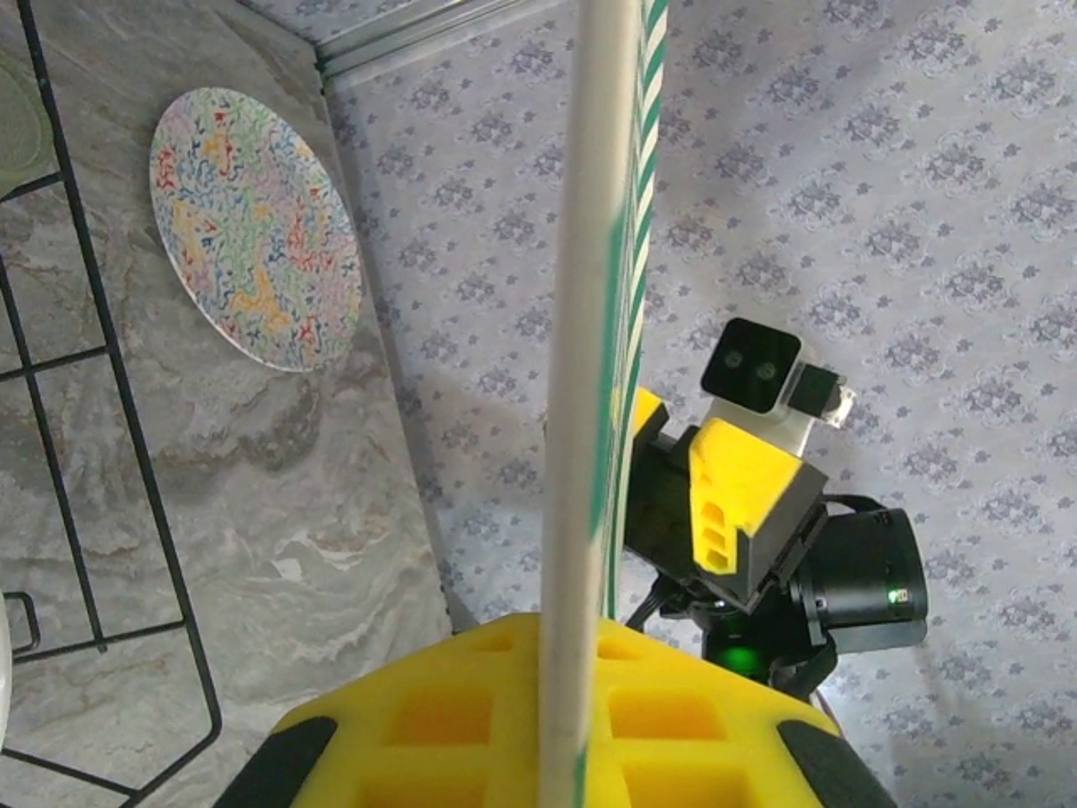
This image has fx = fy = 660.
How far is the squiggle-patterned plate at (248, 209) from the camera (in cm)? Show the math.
Actual size ≈ 25.0 cm
Edges: (187, 93), (322, 362)
Size in pixels = √((322 - 187)² + (362 - 93)²) = 301 px
Depth = focal length × actual size / size in pixels = 660 × 25.0 / 301 = 54.8 cm
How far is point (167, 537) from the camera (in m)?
0.326
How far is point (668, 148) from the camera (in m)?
0.708
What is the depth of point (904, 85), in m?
0.634
